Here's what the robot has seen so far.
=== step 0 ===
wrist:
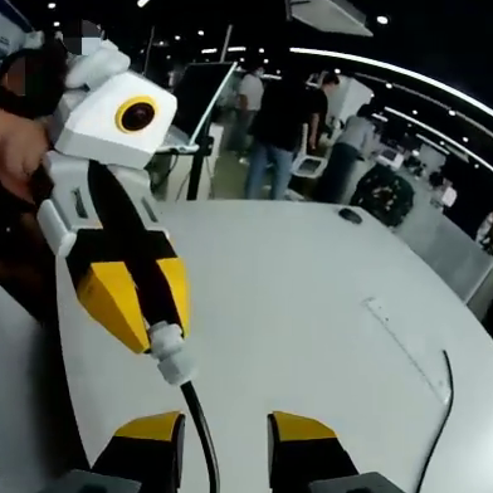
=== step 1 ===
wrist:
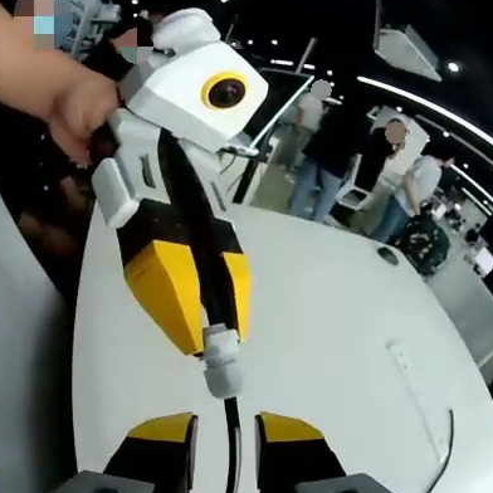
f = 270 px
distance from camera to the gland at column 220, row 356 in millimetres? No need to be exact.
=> 107mm
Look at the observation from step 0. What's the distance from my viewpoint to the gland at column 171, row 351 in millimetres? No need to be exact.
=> 124mm
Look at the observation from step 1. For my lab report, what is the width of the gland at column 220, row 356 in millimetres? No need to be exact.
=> 15mm
